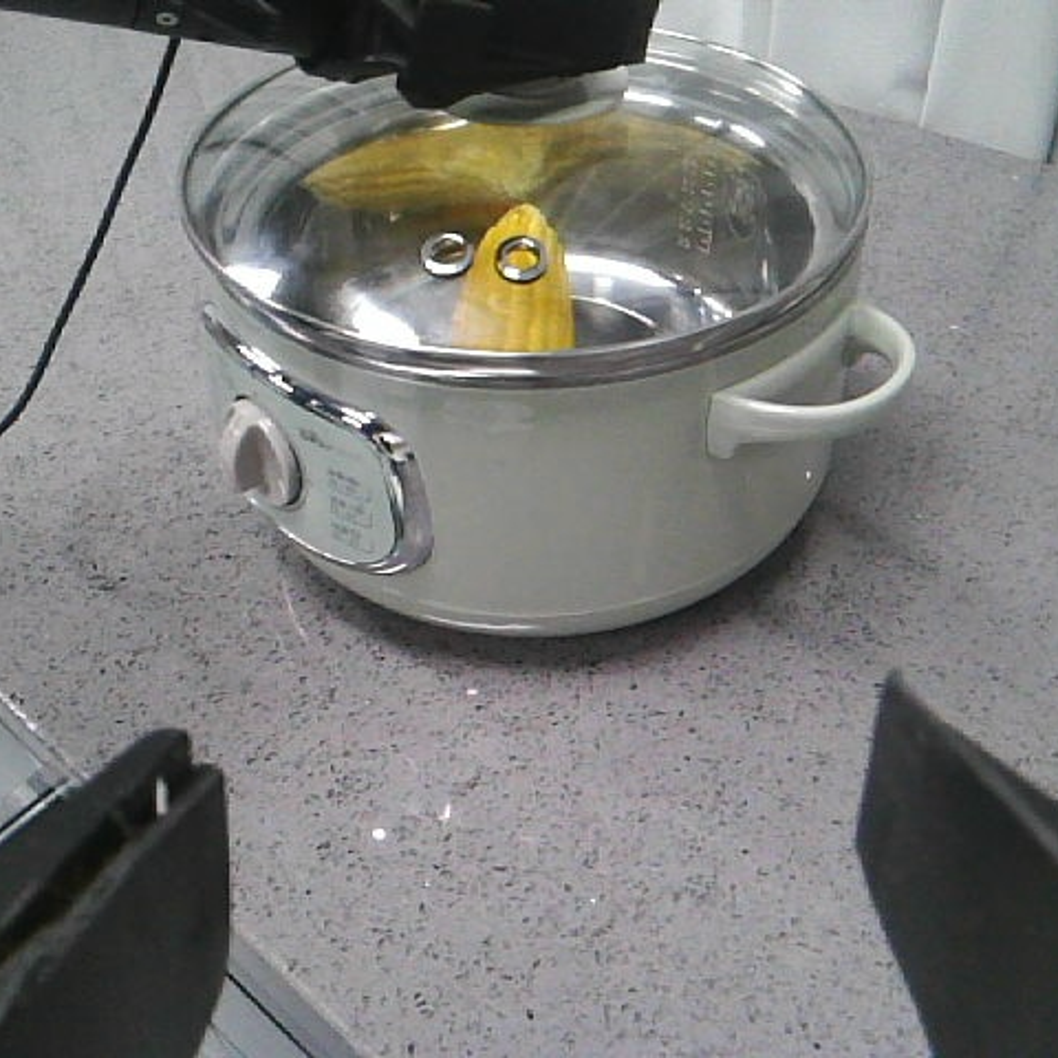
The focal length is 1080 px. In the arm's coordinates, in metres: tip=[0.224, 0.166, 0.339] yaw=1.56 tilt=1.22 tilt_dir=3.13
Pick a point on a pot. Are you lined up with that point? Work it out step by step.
Pot: at (583, 486)
Spot straight below the gripper: below the picture
Gap right in the picture ≈ 0.015 m
Gap up in the picture ≈ 0.192 m
Picture right, in the arm's axes = (cos(yaw), sin(yaw)) = (cos(1.56), sin(1.56)) = (0.011, 1.000)
Picture up, in the arm's axes = (-sin(yaw), cos(yaw)) = (-1.000, 0.011)
Move = gap right · picture right + gap up · picture up = 0.015 · (0.011, 1.000) + 0.192 · (-1.000, 0.011) = (-0.192, 0.017) m
Target = tip + move = (0.224, 0.166) + (-0.192, 0.017) = (0.032, 0.183) m
Length of the move = √((-0.192)² + 0.017²) = 0.193 m
Lined up (within 0.02 m)? 0.193 ≥ 0.02, so no
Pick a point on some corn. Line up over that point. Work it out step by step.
Corn: at (505, 314)
Spot straight below the gripper: below the picture
Gap right in the picture ≈ -0.009 m
Gap up in the picture ≈ 0.261 m
Picture right, in the arm's axes = (cos(yaw), sin(yaw)) = (cos(1.56), sin(1.56)) = (0.011, 1.000)
Picture up, in the arm's axes = (-sin(yaw), cos(yaw)) = (-1.000, 0.011)
Move = gap right · picture right + gap up · picture up = -0.009 · (0.011, 1.000) + 0.261 · (-1.000, 0.011) = (-0.261, -0.006) m
Target = tip + move = (0.224, 0.166) + (-0.261, -0.006) = (-0.037, 0.160) m
Length of the move = √((-0.261)² + (-0.006)²) = 0.261 m
Lined up before the move (within 0.02 m)? 0.261 ≥ 0.02, so no
